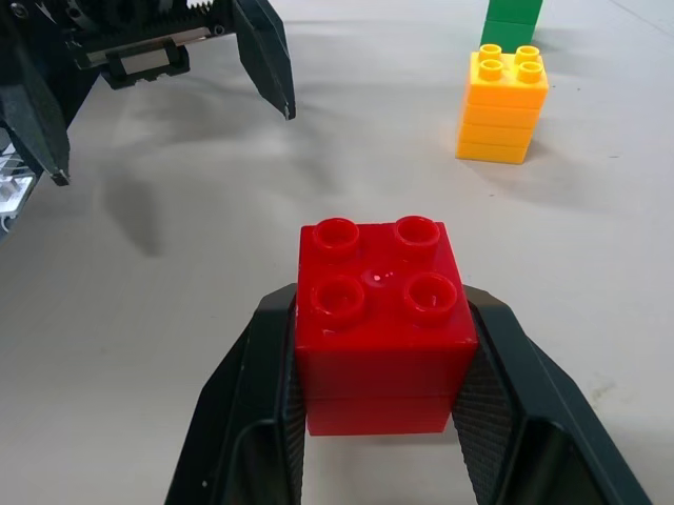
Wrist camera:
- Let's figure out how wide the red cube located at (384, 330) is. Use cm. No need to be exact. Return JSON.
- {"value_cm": 3}
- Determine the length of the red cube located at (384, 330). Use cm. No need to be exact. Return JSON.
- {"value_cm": 4}
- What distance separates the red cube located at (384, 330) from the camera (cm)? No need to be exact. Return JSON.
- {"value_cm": 7}
